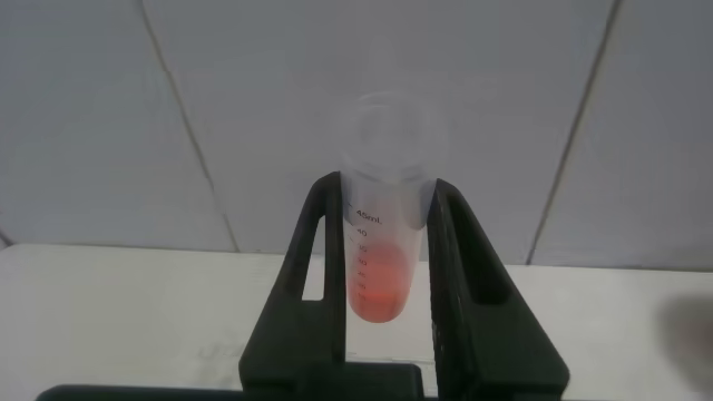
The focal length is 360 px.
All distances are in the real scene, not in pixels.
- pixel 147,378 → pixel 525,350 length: 43.9 centimeters
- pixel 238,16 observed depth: 31.7 centimeters
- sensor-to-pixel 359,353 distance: 39.5 centimeters
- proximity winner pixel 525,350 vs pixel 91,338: pixel 525,350
